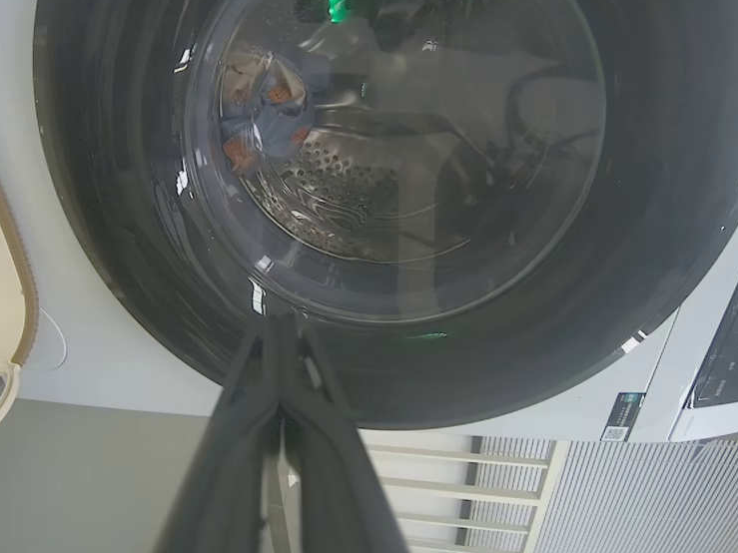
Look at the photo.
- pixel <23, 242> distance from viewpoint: 40.5 centimetres
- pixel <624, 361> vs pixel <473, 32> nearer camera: Pixel <473, 32>
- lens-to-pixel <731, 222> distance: 32.7 centimetres
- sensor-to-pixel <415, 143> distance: 36.6 centimetres
